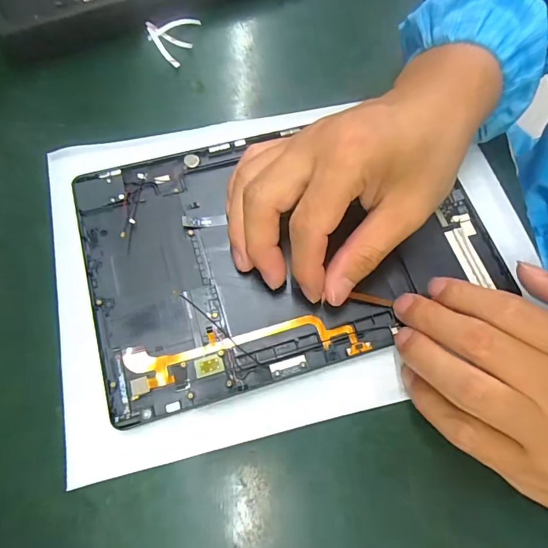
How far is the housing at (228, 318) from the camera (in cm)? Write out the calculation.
Opposite edges: (91, 307), (465, 190)
Actual size ≈ 23.8 cm
Size in pixels = √((465 − 91)² + (307 − 190)²) = 392 px
Focal length ≈ 420 px
Distance = focal length × actual size ÷ size in pixels = 420 × 23.8 ÷ 392 = 25.5 cm
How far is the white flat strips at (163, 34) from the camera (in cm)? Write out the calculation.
Opposite edges: (145, 24), (201, 24)
Actual size ≈ 4.1 cm
Size in pixels = 201 − 145 = 56 px
Distance = focal length × actual size ÷ size in pixels = 420 × 4.1 ÷ 56 = 30.7 cm
